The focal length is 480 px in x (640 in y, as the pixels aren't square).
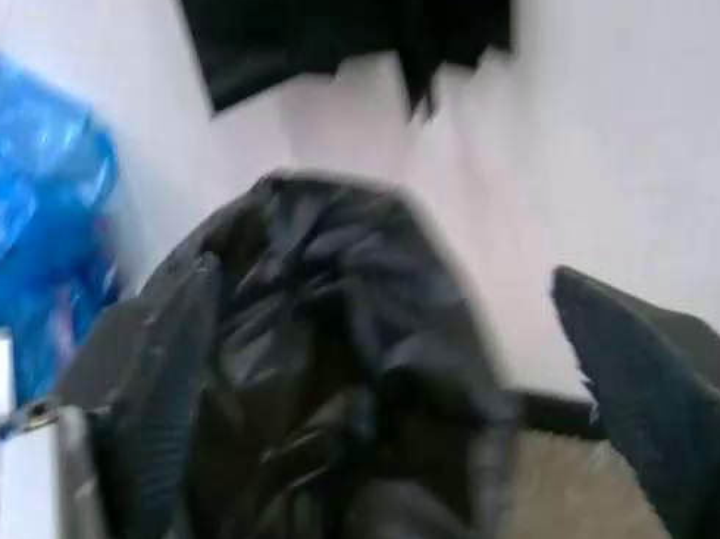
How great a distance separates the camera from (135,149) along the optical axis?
652 millimetres

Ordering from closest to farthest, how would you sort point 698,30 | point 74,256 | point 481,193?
point 698,30 → point 481,193 → point 74,256

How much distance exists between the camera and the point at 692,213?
444 millimetres

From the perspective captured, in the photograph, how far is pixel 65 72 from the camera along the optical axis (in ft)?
2.035

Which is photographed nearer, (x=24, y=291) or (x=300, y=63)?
(x=300, y=63)

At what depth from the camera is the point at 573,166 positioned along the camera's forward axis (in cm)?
46.0

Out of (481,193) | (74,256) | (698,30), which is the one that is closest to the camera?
(698,30)

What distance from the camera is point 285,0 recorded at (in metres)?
0.415

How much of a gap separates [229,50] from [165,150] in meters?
0.259

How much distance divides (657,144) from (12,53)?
78.8 cm

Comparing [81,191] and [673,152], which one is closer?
[673,152]

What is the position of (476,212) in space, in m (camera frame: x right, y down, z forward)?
(0.122, -0.045, 0.520)

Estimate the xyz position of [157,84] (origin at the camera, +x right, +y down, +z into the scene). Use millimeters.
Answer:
(-253, -173, 579)

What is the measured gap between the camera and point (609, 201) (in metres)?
0.465

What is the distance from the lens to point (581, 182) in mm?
466

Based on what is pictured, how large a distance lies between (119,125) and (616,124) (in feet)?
1.956

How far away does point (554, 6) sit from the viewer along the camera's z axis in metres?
0.397

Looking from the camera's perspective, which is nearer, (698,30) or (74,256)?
(698,30)

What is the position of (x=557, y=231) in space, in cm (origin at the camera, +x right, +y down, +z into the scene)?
(19.8, -2.9, 49.9)

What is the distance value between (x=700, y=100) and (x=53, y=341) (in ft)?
2.503

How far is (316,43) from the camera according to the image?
0.441 metres

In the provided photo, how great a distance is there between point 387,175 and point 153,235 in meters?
0.415

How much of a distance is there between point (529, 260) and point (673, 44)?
0.197 meters
